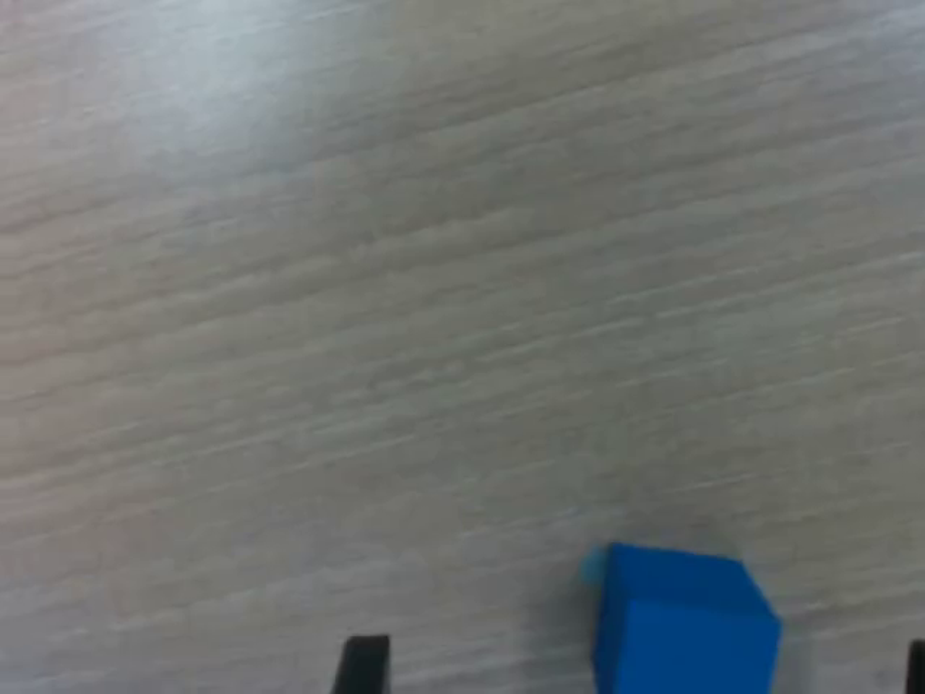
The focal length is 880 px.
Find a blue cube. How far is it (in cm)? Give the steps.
Pixel: (688, 625)
Endpoints: (600, 617), (778, 639)
Size in pixels = √((778 - 600)² + (639 - 617)²) = 179 px
Actual size ≈ 3.2 cm
Depth = focal length · actual size / size in pixels = 880 · 3.2 / 179 = 15.7 cm
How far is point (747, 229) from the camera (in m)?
0.161
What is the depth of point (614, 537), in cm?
17.1
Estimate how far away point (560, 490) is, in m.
0.170
